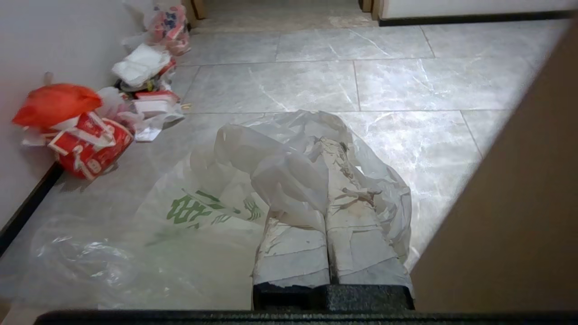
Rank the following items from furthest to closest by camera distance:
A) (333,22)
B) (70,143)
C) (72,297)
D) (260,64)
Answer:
(333,22) > (260,64) > (70,143) > (72,297)

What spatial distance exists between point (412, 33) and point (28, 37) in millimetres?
1756

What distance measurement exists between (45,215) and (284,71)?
115.0 centimetres

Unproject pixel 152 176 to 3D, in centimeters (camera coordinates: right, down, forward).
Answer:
(-51.0, 4.5, 108.7)

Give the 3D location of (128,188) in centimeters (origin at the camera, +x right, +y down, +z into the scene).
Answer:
(-58.7, 8.7, 106.2)

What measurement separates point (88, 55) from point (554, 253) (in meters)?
1.618

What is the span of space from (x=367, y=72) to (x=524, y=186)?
1347 mm

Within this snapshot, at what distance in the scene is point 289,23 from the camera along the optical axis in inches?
72.58

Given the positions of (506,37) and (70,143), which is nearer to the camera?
(70,143)

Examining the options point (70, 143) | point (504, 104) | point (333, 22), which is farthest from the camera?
point (333, 22)

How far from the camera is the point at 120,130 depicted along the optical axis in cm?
114.5

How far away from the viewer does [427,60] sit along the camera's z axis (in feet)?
4.774

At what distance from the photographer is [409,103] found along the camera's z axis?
49.26 inches

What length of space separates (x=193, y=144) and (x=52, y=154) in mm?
524

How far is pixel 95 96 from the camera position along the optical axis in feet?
3.437

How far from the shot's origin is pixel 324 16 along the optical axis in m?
1.865

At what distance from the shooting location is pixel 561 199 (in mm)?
151

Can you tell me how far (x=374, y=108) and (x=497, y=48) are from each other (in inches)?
32.46

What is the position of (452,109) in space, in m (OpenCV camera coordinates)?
(0.673, -0.228, 1.204)

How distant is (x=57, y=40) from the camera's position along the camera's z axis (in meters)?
1.129

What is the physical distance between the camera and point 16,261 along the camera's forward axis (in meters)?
0.907

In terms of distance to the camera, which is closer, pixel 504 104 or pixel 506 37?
pixel 504 104

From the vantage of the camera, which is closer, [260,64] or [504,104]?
[504,104]
